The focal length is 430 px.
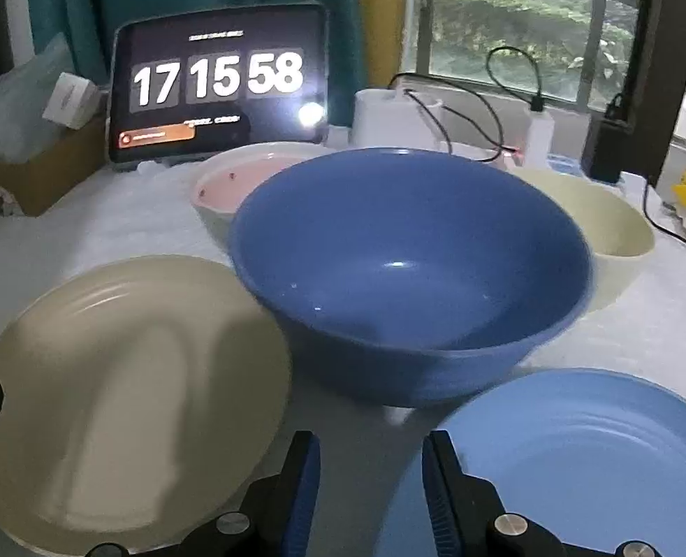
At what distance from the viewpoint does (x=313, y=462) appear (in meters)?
0.102

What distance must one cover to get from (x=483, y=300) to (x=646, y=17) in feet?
1.746

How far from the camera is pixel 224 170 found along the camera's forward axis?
32.4cm

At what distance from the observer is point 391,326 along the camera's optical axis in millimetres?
237

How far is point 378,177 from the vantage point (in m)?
0.253

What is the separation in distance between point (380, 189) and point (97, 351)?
197mm

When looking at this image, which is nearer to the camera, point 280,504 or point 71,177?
point 280,504

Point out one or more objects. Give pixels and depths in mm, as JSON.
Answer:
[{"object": "blue bowl", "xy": [411, 272], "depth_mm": 263}, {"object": "blue plate", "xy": [621, 502], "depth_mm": 145}, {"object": "tablet", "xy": [219, 83], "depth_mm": 420}, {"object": "pink bowl", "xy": [230, 188], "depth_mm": 330}, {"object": "cream bowl", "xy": [614, 223], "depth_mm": 274}]

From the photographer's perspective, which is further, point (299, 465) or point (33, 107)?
point (33, 107)

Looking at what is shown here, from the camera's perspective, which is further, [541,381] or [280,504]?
[541,381]

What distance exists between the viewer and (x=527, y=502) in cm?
15.1

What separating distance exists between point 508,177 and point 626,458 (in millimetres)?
165

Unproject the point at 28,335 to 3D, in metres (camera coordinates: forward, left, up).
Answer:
(0.218, 0.201, -0.029)

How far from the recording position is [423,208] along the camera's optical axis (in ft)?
0.842

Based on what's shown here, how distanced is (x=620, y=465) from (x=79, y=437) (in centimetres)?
27.2

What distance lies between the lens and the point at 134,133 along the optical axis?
419mm

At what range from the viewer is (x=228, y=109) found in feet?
1.399

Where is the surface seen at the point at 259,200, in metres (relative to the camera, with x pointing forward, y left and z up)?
(0.211, 0.042, 0.040)
